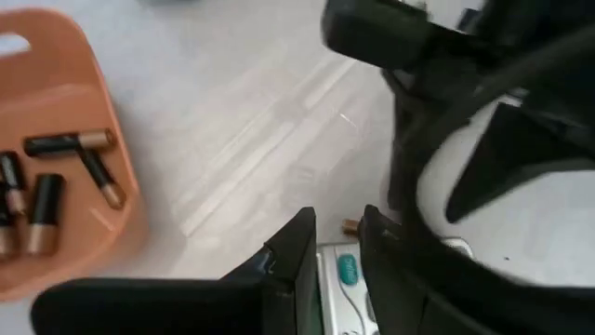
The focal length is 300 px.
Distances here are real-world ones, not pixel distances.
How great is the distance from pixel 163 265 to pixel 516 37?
214 mm

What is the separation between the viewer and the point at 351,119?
242 mm

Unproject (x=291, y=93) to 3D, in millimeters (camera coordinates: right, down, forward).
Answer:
(-7, -63, 244)

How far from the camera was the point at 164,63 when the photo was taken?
24.0 cm

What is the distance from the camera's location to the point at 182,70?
0.240m

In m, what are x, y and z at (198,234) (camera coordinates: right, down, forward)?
(-0.066, 0.042, 0.197)

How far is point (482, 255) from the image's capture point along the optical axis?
21.5 cm

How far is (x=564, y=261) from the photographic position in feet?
0.722

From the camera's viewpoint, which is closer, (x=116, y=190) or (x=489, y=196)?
(x=489, y=196)

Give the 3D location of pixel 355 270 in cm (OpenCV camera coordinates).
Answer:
(3.4, 6.1, 18.5)

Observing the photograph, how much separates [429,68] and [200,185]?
15.9cm

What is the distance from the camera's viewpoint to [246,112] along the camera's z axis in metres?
0.233

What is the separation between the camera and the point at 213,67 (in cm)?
24.4

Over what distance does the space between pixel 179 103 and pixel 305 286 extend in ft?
0.644

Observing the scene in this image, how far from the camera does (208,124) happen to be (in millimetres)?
226

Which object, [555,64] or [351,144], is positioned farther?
[351,144]

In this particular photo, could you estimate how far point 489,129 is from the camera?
183mm

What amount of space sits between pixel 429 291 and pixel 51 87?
26.6 cm

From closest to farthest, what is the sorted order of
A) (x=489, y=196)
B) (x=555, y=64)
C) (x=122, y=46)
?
(x=555, y=64)
(x=489, y=196)
(x=122, y=46)

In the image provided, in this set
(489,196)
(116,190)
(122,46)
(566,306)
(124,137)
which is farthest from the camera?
(122,46)

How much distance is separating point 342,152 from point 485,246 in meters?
0.125

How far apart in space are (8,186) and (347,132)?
0.225m

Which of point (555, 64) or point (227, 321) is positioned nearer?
point (227, 321)
